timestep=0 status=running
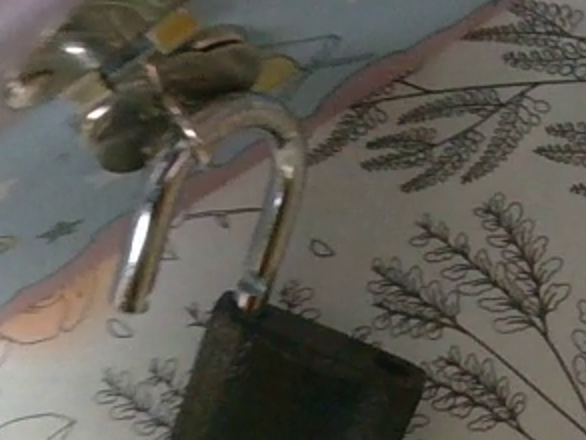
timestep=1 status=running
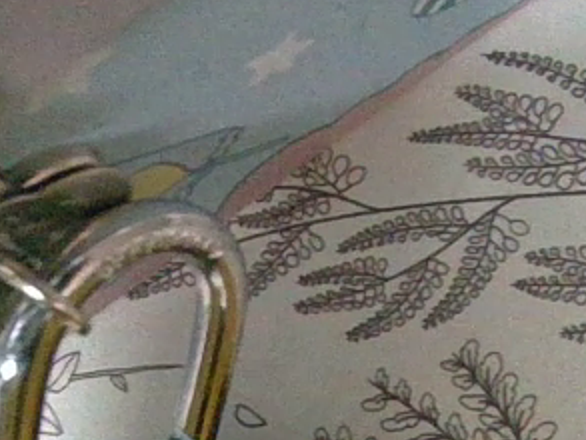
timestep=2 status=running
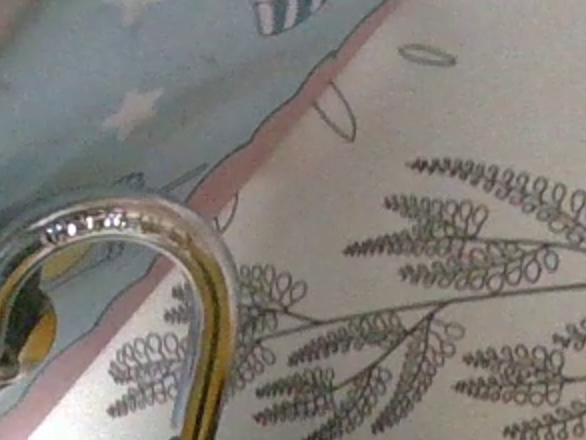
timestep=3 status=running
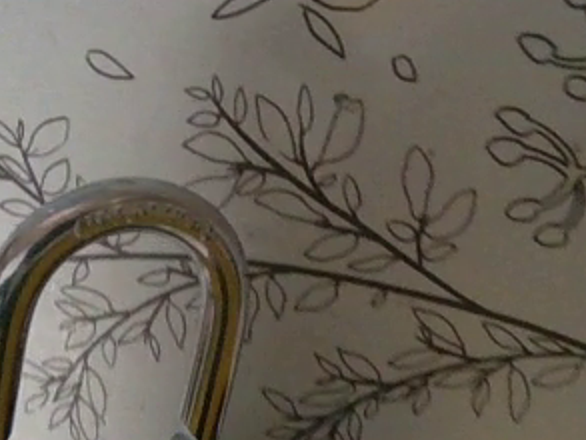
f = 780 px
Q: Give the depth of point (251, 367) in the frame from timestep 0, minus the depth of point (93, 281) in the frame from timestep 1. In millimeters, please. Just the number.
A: 39
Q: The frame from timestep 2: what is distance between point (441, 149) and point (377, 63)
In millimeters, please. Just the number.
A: 14
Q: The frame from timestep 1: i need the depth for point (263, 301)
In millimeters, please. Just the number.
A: 99
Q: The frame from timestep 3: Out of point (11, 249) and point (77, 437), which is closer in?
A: point (11, 249)
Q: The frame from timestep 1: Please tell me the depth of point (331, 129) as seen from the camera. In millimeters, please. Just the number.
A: 95
